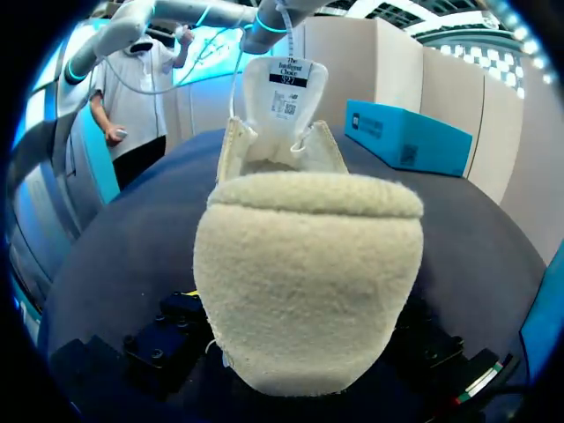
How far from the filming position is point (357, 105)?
502 millimetres

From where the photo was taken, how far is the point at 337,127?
78.0 cm

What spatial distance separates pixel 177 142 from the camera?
1590mm

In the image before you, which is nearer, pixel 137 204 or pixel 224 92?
pixel 137 204

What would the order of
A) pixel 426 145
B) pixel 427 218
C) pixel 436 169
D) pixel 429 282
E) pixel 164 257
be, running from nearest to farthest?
pixel 429 282 → pixel 164 257 → pixel 427 218 → pixel 426 145 → pixel 436 169

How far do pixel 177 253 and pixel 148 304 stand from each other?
6.6 cm

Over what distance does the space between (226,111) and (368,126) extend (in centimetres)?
166.7

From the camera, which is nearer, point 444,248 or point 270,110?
point 270,110

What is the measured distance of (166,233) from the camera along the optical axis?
19.0 centimetres

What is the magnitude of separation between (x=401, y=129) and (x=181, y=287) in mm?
452

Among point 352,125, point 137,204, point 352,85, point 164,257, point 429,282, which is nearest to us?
point 429,282

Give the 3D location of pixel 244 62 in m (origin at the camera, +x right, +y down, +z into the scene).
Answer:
(-0.439, -1.367, 1.173)

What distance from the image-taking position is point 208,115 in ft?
5.09

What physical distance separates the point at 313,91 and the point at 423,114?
2.24m

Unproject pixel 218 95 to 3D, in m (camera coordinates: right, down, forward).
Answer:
(-0.760, -1.212, 1.454)

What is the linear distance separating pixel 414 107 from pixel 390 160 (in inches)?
73.06

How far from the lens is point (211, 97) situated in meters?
1.44

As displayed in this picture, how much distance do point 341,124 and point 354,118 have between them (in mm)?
1214

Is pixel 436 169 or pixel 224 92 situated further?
pixel 224 92

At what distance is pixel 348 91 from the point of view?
136.6cm

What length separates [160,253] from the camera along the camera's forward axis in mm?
164

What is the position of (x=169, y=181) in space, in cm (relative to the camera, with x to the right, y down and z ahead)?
(-25.5, -7.3, 31.4)

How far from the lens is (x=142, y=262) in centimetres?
15.0
